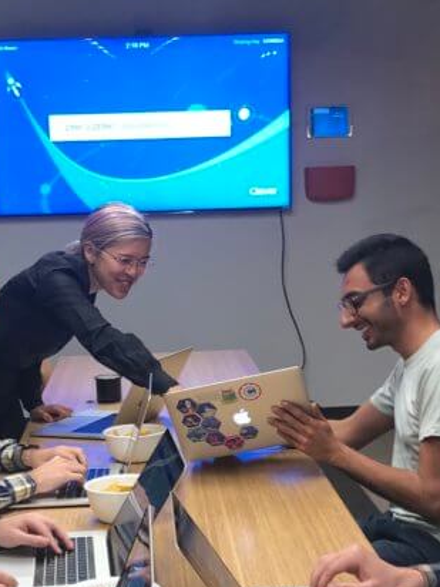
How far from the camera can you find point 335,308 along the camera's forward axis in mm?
6037

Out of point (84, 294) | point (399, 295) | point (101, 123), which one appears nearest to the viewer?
point (399, 295)

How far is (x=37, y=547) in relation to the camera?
1913 millimetres

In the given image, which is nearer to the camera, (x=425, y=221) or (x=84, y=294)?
(x=84, y=294)

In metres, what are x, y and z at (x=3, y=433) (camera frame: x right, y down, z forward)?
(-0.71, 0.46, 3.21)

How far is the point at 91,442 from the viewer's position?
287cm

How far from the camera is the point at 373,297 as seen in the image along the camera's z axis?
2.56m

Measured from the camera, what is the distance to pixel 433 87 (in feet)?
19.8

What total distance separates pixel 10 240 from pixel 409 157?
2.39 metres

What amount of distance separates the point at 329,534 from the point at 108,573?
1.62 feet

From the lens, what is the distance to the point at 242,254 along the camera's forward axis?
5988 mm

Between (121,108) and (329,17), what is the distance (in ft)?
4.26

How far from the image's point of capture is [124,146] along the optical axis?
19.3ft

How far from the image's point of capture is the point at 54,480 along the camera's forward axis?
2.24 meters

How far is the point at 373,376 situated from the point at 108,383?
9.79 feet

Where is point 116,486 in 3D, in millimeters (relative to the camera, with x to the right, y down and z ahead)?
(-224, 416, 2120)

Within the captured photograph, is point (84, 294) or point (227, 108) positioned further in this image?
point (227, 108)

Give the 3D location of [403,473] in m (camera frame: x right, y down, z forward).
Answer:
(0.43, 0.43, 2.38)

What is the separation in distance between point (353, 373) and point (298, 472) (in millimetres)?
3655

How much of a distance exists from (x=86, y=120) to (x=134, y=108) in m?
0.29

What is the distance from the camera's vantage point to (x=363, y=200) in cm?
603

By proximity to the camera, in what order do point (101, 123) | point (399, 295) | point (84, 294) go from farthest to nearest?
point (101, 123)
point (84, 294)
point (399, 295)
